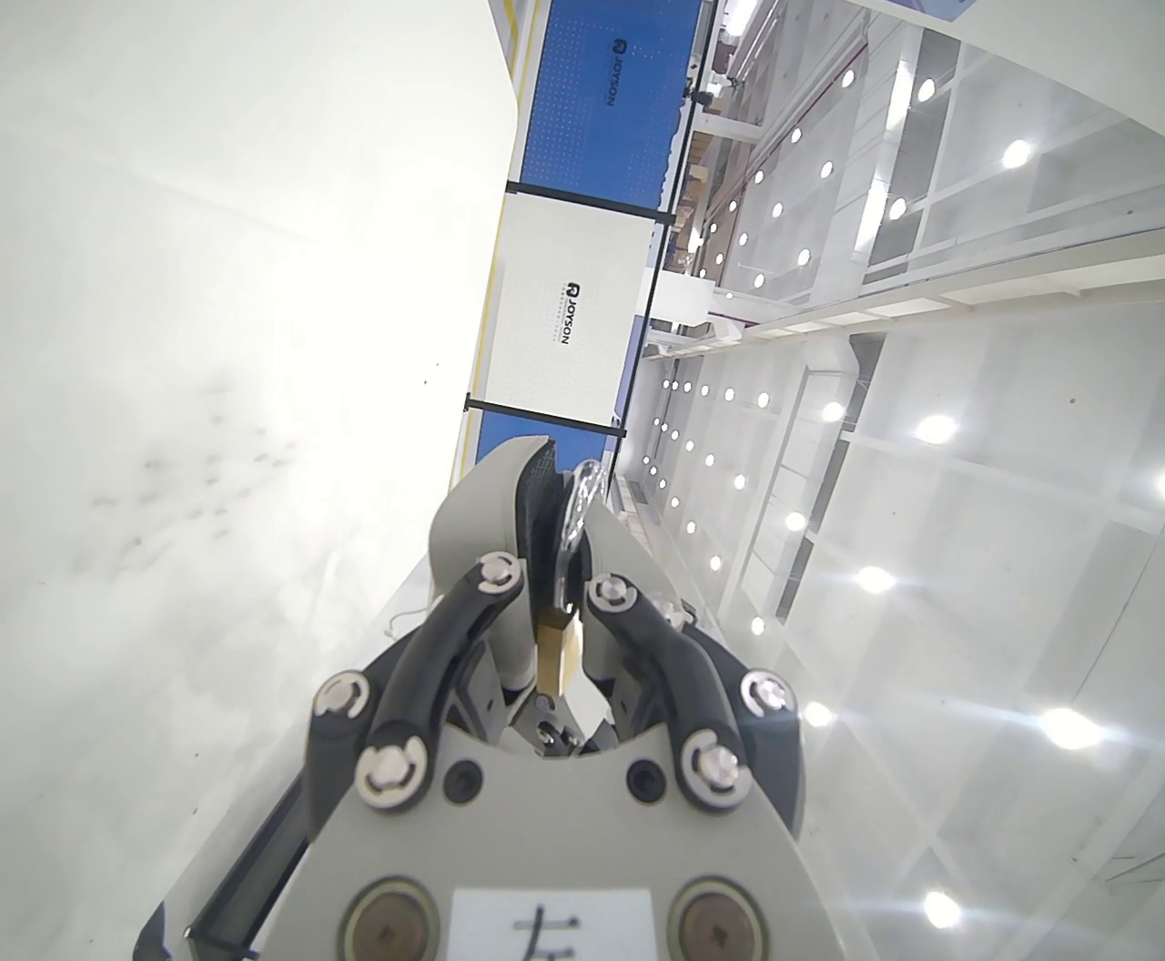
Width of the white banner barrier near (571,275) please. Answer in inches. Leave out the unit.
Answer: 34.0
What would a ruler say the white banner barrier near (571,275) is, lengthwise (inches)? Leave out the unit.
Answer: 50.5
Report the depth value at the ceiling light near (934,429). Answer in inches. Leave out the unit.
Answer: 150.7
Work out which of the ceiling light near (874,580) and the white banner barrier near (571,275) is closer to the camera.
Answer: white banner barrier
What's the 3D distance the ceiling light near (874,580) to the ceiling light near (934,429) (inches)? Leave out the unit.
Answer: 59.7
